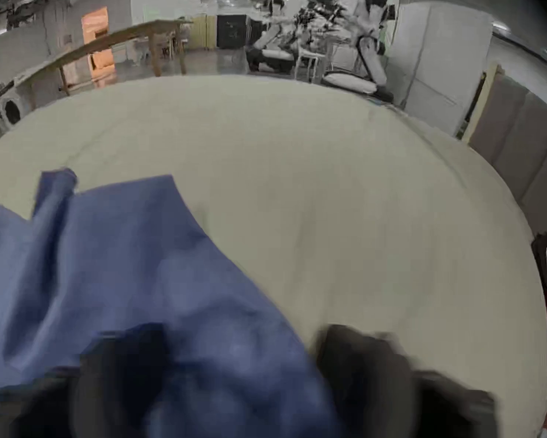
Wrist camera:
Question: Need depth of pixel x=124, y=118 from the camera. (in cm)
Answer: about 26.6 cm

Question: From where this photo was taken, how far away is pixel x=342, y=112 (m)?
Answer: about 0.365 m

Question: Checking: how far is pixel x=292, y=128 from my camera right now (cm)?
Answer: about 26.7 cm

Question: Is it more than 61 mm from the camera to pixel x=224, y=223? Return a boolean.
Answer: true

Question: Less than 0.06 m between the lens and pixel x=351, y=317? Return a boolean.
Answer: false

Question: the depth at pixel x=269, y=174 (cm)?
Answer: about 18.9 cm

